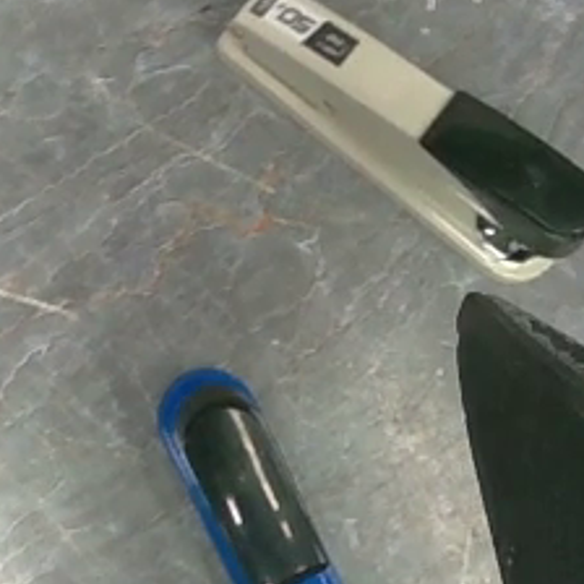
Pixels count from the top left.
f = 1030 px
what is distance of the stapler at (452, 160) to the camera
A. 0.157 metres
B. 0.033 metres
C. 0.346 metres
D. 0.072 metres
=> C.
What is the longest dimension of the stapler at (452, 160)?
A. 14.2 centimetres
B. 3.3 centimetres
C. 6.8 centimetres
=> A.
